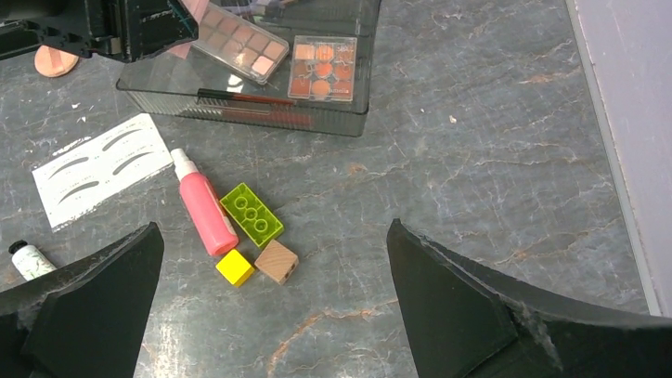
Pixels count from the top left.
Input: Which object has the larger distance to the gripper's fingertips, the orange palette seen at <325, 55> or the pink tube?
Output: the orange palette
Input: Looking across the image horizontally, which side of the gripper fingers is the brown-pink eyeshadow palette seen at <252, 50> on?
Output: left
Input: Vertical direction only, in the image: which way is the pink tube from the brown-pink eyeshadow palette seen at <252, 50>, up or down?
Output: down
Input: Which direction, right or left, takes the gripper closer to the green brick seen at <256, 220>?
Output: left
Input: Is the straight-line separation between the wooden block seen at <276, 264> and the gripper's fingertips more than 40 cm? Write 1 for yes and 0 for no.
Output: 0
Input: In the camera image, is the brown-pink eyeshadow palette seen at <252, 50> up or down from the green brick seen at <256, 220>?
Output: up
